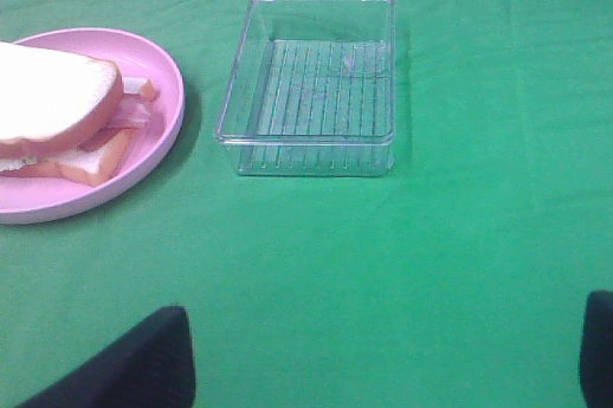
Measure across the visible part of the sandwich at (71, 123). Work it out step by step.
Physical size ~ 10.2 cm
Endpoints: (66, 179), (78, 54)
Size in pixels = sqrt((78 - 66)**2 + (179 - 54)**2) = 126 px
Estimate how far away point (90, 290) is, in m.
0.400
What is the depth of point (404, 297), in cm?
39.5
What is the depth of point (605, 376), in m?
0.109
